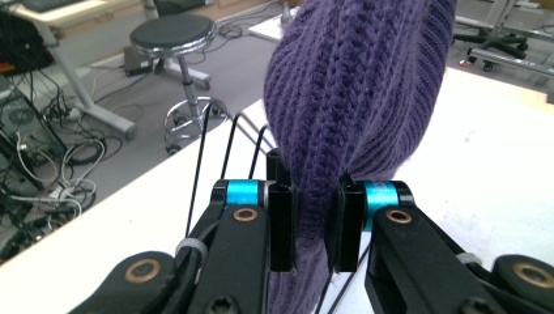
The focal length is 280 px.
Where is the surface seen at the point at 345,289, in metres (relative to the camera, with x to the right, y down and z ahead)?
(0.074, 0.142, 0.299)

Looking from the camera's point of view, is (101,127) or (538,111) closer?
(538,111)

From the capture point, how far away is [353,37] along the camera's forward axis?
0.071 m

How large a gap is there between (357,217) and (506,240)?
363 mm

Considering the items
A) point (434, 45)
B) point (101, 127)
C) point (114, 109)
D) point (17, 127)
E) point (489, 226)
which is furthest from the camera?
point (114, 109)

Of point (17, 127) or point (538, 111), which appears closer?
point (538, 111)

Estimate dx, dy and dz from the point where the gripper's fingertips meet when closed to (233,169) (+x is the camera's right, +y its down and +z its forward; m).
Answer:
(-0.076, 0.014, 0.322)

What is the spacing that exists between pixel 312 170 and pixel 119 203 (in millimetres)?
408

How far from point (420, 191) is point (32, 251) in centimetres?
51.5

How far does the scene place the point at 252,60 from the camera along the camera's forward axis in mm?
2034

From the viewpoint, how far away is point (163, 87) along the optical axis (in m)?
1.848

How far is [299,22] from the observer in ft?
0.282

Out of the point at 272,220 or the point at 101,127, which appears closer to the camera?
the point at 272,220

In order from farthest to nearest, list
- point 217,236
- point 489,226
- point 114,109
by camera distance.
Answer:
point 114,109 > point 489,226 > point 217,236

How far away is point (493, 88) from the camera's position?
0.578 meters

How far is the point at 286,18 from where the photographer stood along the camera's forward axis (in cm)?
233.8

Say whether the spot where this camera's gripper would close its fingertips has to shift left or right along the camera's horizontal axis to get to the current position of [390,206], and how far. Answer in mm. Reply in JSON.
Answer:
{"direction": "right", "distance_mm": 21}

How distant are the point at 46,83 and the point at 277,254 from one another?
250.5 cm

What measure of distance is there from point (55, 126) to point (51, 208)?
655 millimetres

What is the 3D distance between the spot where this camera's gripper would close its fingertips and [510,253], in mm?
347

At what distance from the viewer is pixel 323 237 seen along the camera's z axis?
0.096 metres

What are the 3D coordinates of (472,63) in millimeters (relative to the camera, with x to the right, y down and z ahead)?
(1309, -617, 1866)

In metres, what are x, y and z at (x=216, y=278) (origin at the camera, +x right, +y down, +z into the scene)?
(-0.011, 0.023, 0.053)

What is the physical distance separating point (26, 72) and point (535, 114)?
283.7 cm

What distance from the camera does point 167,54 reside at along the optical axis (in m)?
0.993

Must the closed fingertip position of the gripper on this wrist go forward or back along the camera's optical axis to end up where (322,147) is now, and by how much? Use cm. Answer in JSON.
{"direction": "back", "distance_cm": 3.0}

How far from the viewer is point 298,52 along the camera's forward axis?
0.279 feet
